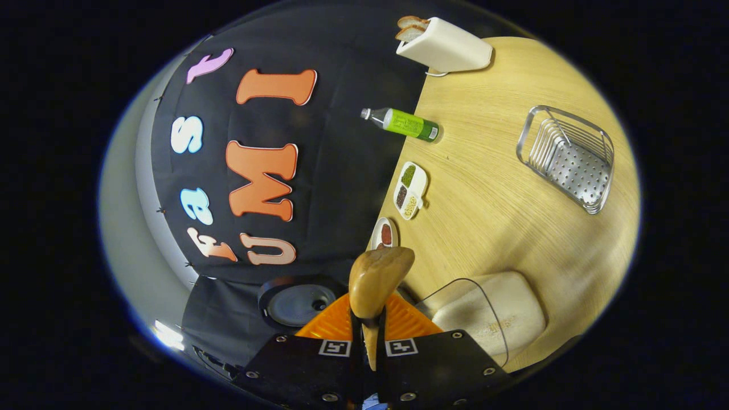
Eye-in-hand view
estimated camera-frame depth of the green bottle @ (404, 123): 36 cm
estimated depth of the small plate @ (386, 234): 66 cm
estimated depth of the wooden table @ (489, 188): 27 cm
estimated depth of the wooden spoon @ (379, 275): 9 cm
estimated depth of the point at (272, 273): 103 cm
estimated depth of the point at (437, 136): 39 cm
